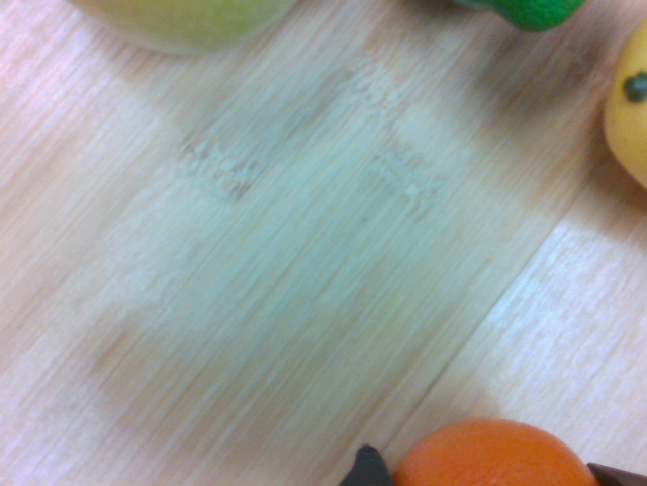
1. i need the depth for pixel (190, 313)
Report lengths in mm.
162 mm.
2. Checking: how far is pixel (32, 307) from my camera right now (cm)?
15.7 cm.
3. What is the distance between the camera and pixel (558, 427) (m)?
0.173 m.
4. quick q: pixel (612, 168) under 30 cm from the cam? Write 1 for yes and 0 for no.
1
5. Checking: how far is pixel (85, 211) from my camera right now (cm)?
15.9 cm.
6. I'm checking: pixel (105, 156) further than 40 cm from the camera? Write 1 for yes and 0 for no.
0
